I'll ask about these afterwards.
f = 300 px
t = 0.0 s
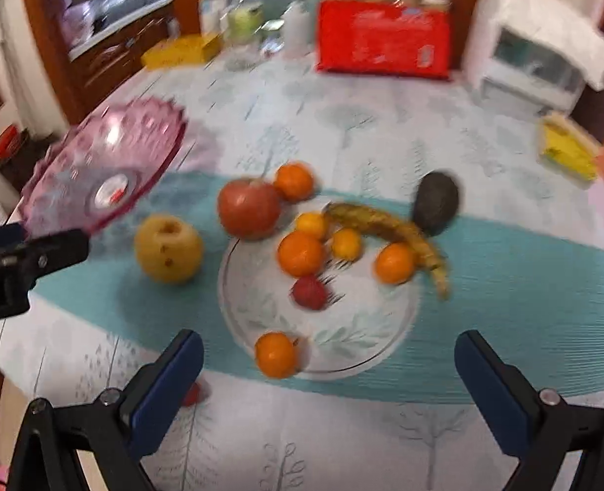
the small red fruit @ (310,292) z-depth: 26 centimeters
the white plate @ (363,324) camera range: 27 centimeters
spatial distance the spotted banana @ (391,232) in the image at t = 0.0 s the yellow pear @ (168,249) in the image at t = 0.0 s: 21 centimeters
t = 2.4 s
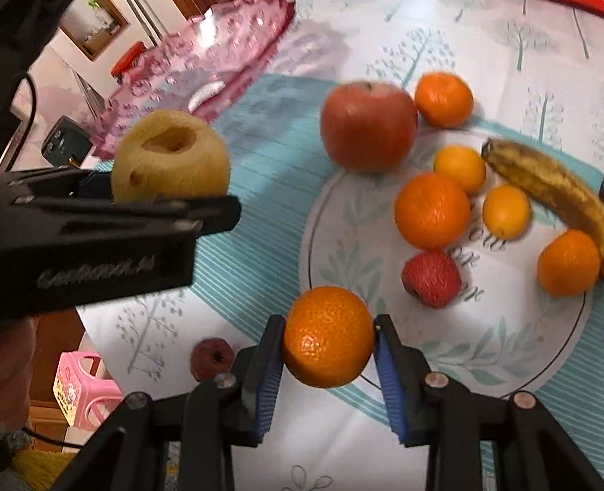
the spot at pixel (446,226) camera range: 14 centimeters
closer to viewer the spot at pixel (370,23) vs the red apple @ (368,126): the red apple @ (368,126)
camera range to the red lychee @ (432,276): 14 centimeters
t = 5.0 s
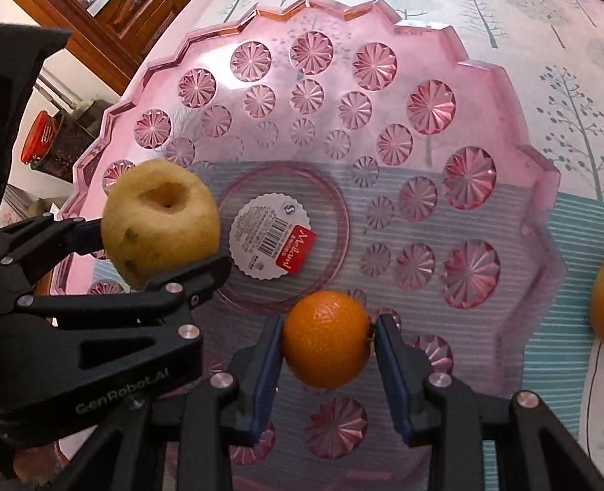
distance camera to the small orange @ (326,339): 10 centimeters
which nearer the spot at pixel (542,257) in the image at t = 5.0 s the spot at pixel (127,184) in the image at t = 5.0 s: the spot at pixel (542,257) in the image at t = 5.0 s
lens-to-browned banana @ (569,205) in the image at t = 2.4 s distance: 12 centimeters
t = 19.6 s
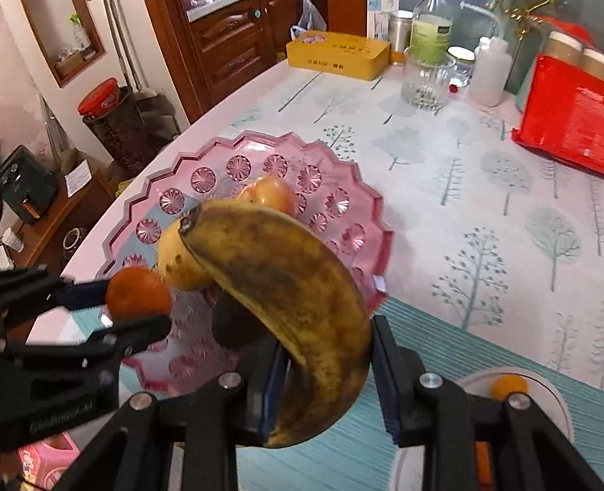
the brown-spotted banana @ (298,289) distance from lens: 9 centimeters
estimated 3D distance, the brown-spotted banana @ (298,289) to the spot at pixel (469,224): 29 centimeters
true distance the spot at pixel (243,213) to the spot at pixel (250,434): 6 centimeters
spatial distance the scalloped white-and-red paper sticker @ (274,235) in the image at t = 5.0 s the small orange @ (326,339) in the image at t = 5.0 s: 9 centimeters
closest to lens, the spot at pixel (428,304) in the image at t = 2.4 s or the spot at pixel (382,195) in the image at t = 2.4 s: the spot at pixel (428,304) in the image at t = 2.4 s
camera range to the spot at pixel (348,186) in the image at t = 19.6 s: 27 centimeters
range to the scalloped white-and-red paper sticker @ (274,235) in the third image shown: 18 centimeters
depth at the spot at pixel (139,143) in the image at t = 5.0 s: 19 centimeters
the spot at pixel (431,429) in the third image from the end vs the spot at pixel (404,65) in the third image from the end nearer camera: the spot at pixel (431,429) in the third image from the end
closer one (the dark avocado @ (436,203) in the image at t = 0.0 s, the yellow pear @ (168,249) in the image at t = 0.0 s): the yellow pear
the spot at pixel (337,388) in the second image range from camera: 16 centimeters
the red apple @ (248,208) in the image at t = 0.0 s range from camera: 28 centimeters
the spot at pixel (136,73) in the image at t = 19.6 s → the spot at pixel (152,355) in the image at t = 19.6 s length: 139 centimeters
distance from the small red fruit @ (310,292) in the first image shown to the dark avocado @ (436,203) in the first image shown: 16 centimeters
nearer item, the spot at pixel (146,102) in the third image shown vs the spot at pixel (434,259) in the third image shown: the spot at pixel (434,259) in the third image shown
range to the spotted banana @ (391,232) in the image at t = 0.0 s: 29 centimeters
